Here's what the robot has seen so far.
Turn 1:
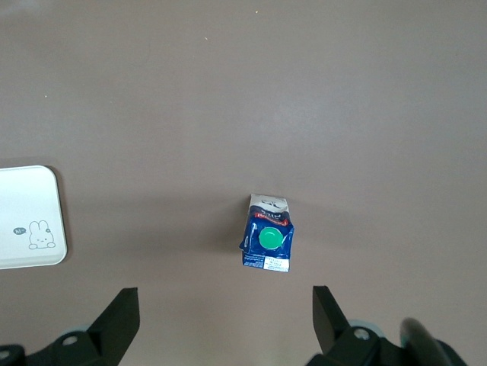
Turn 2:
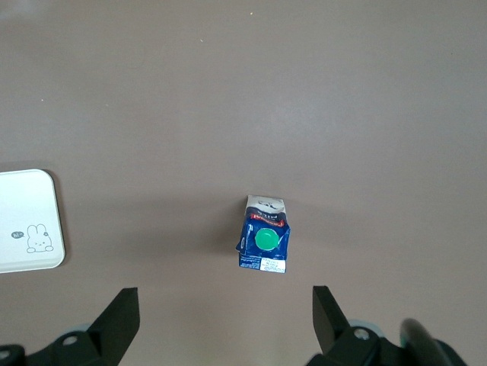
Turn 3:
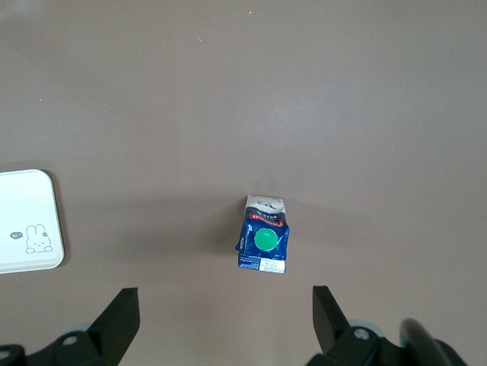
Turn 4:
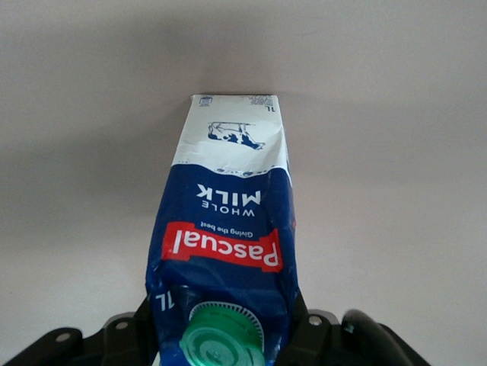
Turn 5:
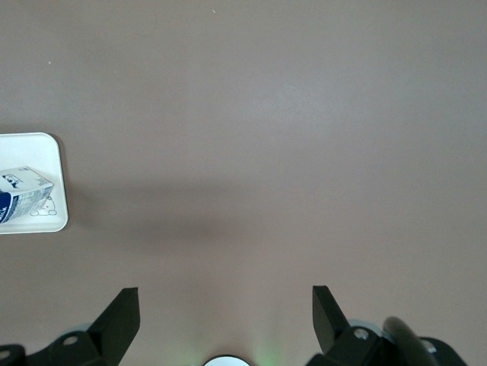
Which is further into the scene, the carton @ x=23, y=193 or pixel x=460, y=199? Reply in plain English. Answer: Between pixel x=460, y=199 and the carton @ x=23, y=193, the one that lies farther from the camera is pixel x=460, y=199.
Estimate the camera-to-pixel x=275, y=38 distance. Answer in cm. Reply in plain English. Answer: The camera sees pixel x=275, y=38 at a depth of 59.9 cm.
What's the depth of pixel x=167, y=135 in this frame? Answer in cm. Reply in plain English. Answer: Pixel x=167, y=135 has a depth from the camera of 63.4 cm.
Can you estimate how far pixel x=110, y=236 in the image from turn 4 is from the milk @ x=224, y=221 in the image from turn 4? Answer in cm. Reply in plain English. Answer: The segment joining the milk @ x=224, y=221 in the image from turn 4 and pixel x=110, y=236 in the image from turn 4 has a length of 27.5 cm.
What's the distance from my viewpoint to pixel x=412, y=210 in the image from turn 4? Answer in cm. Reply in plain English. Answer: The depth of pixel x=412, y=210 in the image from turn 4 is 34.5 cm.
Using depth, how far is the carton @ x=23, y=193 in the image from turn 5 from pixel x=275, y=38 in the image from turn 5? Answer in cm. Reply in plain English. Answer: Straight-line distance, the carton @ x=23, y=193 in the image from turn 5 to pixel x=275, y=38 in the image from turn 5: 58.6 cm.
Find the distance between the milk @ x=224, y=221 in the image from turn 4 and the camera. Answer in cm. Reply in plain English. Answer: Measured from the camera, the milk @ x=224, y=221 in the image from turn 4 is 13.7 cm away.
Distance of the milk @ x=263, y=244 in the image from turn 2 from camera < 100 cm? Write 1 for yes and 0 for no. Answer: 1
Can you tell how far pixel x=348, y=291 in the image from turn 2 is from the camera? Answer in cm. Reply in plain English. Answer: Pixel x=348, y=291 in the image from turn 2 lies at roughly 65.8 cm from the camera.
